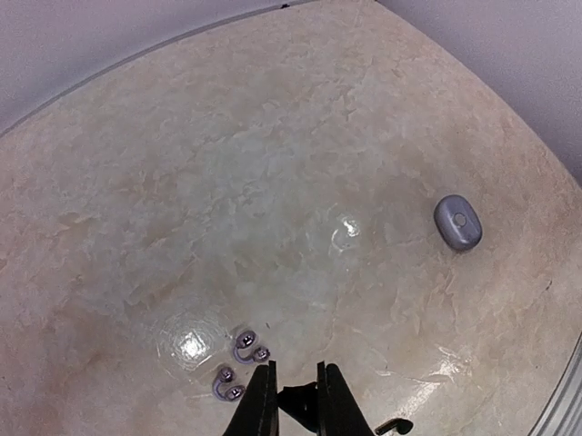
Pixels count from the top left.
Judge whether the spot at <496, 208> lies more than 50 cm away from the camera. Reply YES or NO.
NO

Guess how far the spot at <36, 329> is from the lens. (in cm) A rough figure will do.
23 cm

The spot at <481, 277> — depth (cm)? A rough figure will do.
31 cm

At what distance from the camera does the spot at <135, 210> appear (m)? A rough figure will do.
0.29 m

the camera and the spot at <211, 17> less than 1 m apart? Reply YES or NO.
YES

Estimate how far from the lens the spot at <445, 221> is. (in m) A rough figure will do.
0.32 m

